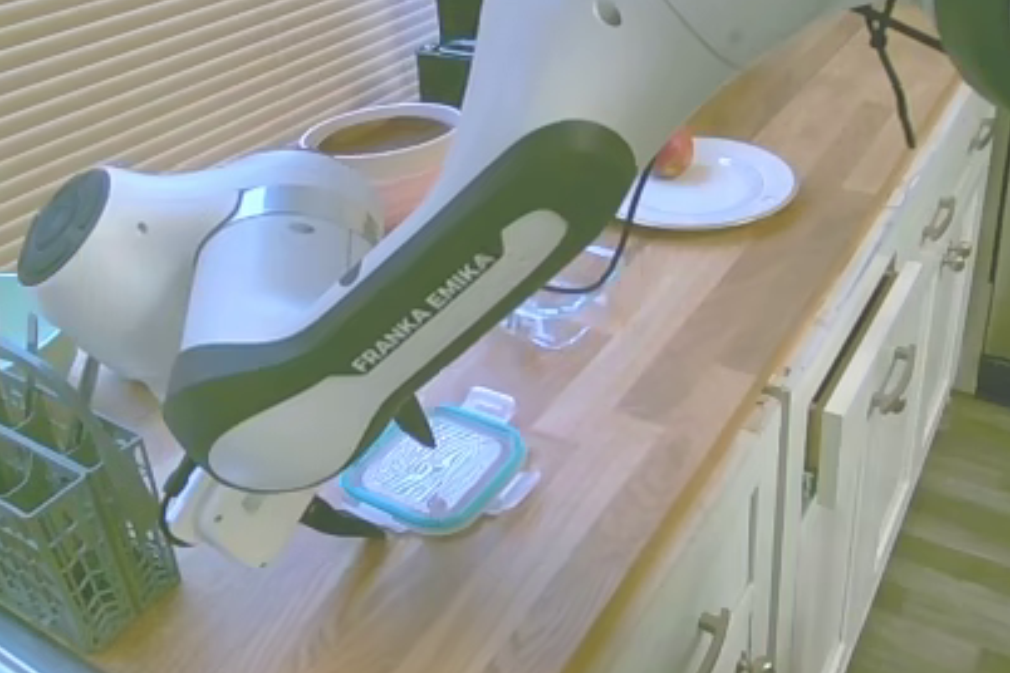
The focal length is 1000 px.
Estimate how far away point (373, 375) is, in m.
0.43
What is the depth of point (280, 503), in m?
0.64
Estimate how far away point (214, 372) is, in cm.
43.6
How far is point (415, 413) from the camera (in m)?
0.74
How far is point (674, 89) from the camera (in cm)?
40.1
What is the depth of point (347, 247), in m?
0.50
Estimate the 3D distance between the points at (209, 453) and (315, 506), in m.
0.24
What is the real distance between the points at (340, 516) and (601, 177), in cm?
41.3
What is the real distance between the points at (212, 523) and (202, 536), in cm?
1.3
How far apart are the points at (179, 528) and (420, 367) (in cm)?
25.6
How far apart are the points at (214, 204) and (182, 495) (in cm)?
20.2
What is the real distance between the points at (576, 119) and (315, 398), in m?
0.17
